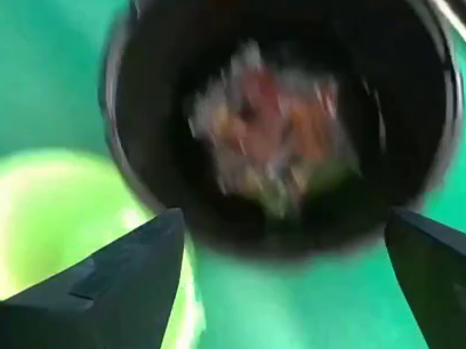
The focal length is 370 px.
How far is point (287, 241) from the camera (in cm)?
21.1
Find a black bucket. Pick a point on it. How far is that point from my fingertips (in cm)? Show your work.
Where the fingertips would meet: at (291, 223), depth ≈ 10.9 cm
Black bucket: at (326, 5), depth ≈ 23.9 cm
Ahead = object depth - fingertip depth = 23.9 - 10.9 = 13.0 cm
Right of the fingertips ≈ 3.5 cm
Down from the fingertips ≈ -11.9 cm
Total distance = √(ahead² + right² + down²) = √(13.0² + 3.5² + (-11.9)²) = 18.0 cm
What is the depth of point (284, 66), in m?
0.304
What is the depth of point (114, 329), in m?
0.065
